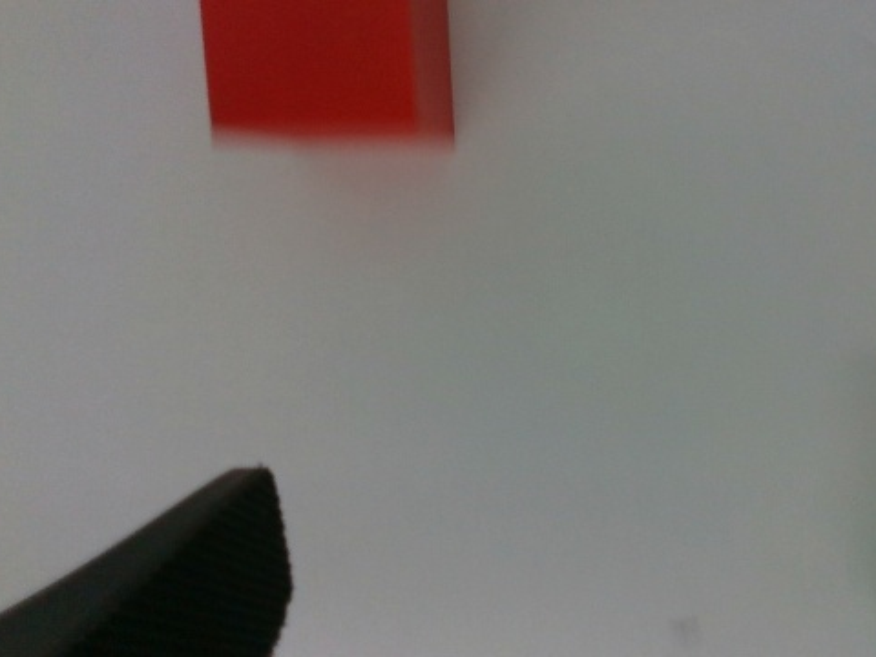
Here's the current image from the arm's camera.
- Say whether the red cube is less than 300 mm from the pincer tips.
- Yes
